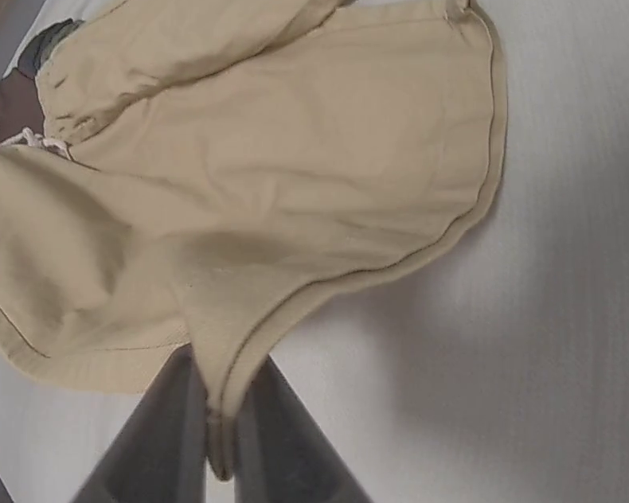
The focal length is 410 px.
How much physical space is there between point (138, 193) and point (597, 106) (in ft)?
0.792

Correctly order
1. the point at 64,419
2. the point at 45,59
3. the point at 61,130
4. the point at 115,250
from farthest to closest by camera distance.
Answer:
1. the point at 45,59
2. the point at 61,130
3. the point at 64,419
4. the point at 115,250

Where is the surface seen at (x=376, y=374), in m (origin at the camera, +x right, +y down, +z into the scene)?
(0.025, 0.049, 0.172)

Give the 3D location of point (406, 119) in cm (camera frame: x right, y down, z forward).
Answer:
(4.2, -5.5, 17.7)

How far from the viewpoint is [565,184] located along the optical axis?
0.471 feet

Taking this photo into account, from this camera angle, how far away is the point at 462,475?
0.144 metres

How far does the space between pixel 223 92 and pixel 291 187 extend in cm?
10.3

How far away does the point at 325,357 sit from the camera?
0.186m

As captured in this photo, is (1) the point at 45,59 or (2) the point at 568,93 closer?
(2) the point at 568,93

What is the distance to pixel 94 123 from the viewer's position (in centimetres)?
31.9

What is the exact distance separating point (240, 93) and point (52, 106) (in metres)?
0.273

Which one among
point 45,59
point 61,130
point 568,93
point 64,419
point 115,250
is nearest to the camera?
point 568,93

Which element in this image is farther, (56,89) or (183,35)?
(56,89)

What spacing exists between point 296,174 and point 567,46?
0.426ft

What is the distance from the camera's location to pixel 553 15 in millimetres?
149

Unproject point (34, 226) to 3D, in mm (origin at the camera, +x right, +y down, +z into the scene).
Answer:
(-192, -8, 247)

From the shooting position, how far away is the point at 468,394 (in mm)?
151

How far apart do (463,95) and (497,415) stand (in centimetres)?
12.3

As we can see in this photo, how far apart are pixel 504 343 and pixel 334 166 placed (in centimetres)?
9.9

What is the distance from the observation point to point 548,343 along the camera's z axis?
14.0 cm

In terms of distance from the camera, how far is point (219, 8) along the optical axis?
0.243 m

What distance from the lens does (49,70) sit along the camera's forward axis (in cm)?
40.2

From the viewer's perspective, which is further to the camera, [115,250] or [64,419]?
[64,419]
